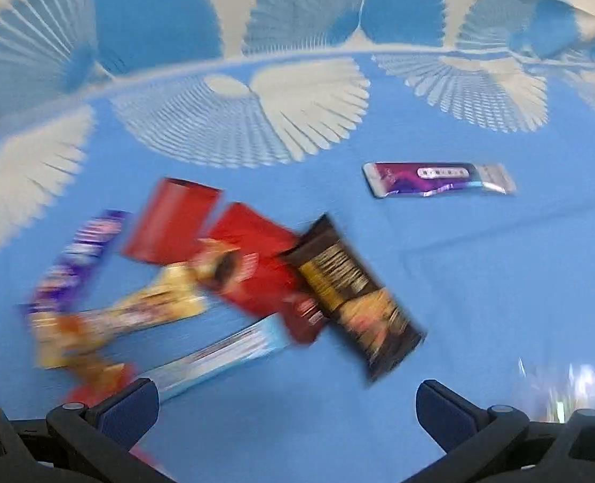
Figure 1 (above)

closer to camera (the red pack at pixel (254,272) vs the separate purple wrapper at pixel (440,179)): the red pack
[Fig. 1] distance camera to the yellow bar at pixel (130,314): 10 inches
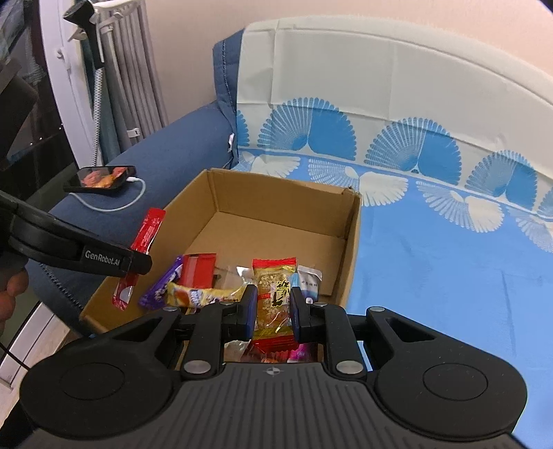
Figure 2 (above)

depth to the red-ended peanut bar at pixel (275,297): 5 inches
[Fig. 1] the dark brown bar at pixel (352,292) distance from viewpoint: 10 inches
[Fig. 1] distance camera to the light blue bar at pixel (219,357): 10 inches
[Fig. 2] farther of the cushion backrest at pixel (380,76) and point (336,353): the cushion backrest at pixel (380,76)
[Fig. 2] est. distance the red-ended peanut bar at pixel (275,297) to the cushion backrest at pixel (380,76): 24 inches
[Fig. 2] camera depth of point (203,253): 16 inches
